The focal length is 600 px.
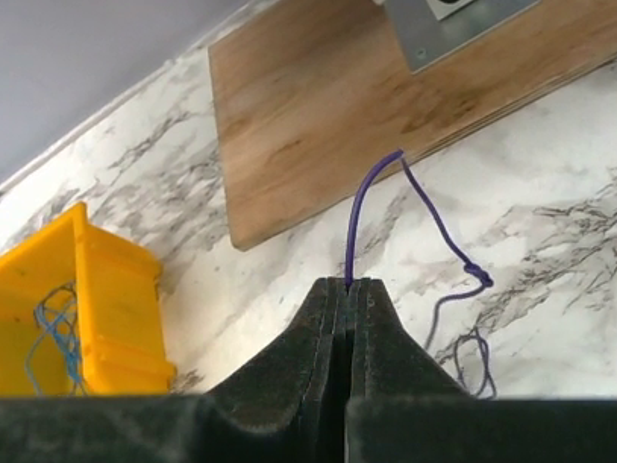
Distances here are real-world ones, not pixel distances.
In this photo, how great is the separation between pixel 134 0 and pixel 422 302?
407mm

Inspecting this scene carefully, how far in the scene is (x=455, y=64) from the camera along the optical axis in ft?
1.300

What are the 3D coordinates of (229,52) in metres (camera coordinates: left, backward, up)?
(0.070, -0.543, 0.161)

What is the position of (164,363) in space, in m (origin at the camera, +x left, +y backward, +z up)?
(0.101, -0.441, -0.094)

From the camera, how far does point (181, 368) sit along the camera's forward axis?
449 mm

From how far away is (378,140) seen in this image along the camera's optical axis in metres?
0.410

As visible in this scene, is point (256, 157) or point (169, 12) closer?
point (256, 157)

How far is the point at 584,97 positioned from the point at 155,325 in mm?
345

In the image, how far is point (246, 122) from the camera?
492 millimetres

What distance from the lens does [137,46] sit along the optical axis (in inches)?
24.04

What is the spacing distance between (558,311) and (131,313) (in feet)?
0.971

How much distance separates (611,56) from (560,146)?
0.064 meters

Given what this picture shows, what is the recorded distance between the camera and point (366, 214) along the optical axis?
1.337 ft

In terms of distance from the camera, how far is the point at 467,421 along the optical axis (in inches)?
1.27

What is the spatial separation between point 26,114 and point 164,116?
0.169 meters

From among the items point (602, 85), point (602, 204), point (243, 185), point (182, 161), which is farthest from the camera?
point (182, 161)

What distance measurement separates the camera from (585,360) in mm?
294

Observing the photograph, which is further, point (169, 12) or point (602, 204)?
point (169, 12)

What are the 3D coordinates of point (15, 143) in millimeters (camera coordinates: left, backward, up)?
(314, -676, 96)

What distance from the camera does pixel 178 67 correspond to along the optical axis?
60.5cm

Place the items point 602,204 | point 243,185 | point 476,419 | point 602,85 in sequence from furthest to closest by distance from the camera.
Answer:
point 243,185, point 602,85, point 602,204, point 476,419

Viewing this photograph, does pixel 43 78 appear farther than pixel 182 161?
Yes

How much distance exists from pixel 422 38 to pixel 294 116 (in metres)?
0.114
